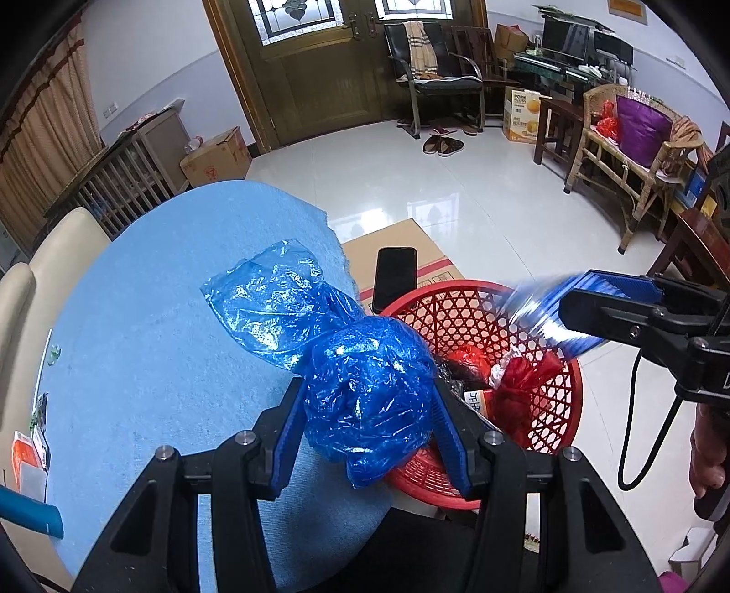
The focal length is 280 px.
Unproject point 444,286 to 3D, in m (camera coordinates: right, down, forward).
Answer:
(0.090, -0.030, 0.307)

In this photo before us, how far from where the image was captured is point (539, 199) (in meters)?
1.195

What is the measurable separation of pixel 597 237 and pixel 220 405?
5.108 ft

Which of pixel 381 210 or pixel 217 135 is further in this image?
pixel 217 135

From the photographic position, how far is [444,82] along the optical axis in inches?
52.23

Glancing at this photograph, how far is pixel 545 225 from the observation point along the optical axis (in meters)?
1.082

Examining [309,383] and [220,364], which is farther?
[220,364]

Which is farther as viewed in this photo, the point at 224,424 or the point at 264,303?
the point at 224,424

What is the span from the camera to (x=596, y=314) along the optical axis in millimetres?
89

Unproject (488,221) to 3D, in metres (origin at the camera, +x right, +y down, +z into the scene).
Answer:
(0.578, -0.426, 1.161)

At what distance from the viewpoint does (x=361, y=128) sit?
2067 millimetres

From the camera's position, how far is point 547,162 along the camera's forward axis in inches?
54.17

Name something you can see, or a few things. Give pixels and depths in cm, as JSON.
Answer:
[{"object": "fuzzy blue cloth", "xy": [151, 347], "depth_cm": 27.7}, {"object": "red bag", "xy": [525, 374], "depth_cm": 27.0}, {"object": "black phone", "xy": [395, 276], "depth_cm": 48.3}, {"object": "flat brown cardboard box", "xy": [420, 249], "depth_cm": 52.1}, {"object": "round red plastic basket", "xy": [461, 319], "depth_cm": 34.0}]

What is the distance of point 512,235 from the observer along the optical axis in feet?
3.558

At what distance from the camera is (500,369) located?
0.311m

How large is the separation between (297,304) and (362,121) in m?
2.635

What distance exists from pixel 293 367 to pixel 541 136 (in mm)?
1944

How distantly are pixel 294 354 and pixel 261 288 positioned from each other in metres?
0.032
